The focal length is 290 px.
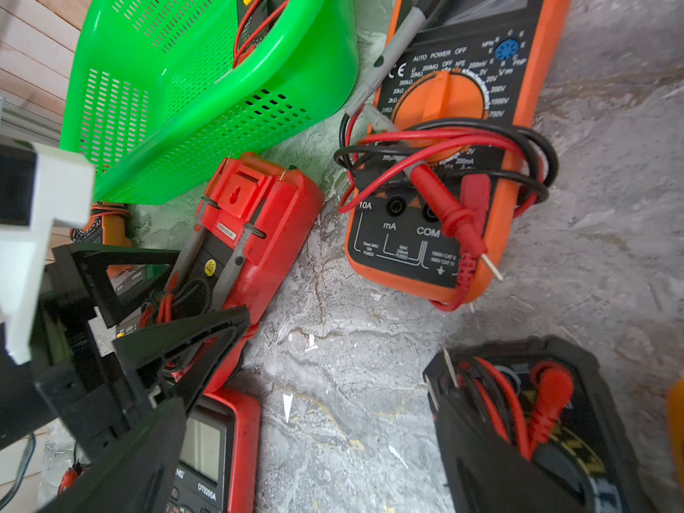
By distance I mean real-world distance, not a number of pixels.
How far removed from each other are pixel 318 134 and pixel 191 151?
0.355 feet

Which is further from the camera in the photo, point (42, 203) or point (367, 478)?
point (367, 478)

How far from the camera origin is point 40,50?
0.43m

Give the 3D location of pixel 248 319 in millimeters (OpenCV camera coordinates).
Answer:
(-62, 38, 182)

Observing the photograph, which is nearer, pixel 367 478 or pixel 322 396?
pixel 367 478

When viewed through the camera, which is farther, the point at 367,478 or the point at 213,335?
the point at 367,478

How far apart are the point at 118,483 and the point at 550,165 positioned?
17.5cm

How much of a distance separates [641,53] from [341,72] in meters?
0.15

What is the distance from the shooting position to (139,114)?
0.38 meters

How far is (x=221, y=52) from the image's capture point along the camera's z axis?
0.33 meters

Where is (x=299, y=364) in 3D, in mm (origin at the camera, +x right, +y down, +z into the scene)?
(-34, 76, 218)

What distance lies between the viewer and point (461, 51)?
145 millimetres

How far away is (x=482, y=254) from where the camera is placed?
0.12 m

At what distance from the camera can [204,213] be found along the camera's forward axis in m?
0.21

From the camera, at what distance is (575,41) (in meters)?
0.16

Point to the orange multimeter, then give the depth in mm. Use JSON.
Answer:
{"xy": [452, 93], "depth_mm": 145}

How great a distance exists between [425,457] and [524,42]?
0.20 metres

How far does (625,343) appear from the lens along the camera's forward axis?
0.451ft
